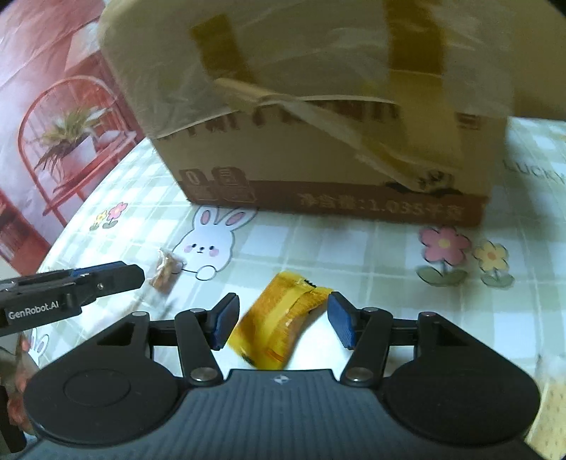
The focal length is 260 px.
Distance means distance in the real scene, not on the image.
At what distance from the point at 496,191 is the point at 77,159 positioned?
1071mm

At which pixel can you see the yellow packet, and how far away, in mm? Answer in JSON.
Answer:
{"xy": [279, 322], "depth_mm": 143}

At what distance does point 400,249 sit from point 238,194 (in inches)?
5.86

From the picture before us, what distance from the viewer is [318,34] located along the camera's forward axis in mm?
106

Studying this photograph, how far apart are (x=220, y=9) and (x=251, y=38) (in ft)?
0.088

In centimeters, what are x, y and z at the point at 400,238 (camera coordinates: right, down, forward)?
(9.0, 0.3, 18.5)

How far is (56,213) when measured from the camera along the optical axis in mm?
701

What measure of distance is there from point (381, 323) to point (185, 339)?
0.065m

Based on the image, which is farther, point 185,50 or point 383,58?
point 185,50

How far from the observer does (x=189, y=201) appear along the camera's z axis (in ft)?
0.933

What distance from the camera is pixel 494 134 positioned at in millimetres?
107

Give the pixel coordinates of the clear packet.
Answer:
(166, 271)

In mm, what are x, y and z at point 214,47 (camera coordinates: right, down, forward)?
(-40, -113, 128)

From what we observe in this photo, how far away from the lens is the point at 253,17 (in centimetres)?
10.7

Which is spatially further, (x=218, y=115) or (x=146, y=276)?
(x=146, y=276)

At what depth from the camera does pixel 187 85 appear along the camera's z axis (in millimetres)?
157

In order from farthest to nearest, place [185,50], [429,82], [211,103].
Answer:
[211,103], [185,50], [429,82]

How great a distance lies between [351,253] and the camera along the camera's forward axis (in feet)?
0.625

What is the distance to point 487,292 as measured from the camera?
0.442 feet
